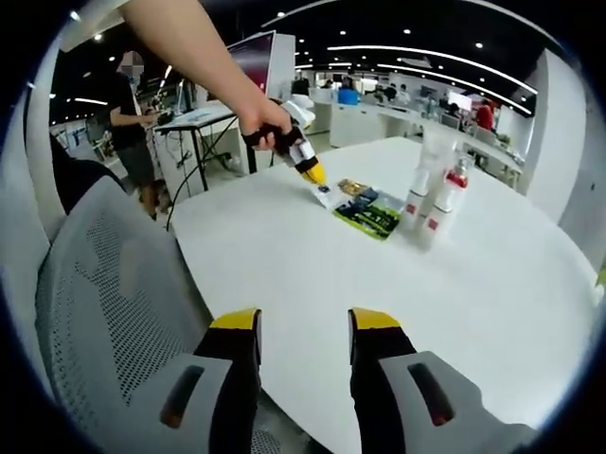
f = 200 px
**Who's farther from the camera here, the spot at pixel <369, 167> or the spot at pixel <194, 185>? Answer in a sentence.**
The more distant is the spot at pixel <194, 185>.

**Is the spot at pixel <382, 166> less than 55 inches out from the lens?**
yes

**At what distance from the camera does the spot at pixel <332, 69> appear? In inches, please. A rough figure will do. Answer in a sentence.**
The depth is 172 inches.

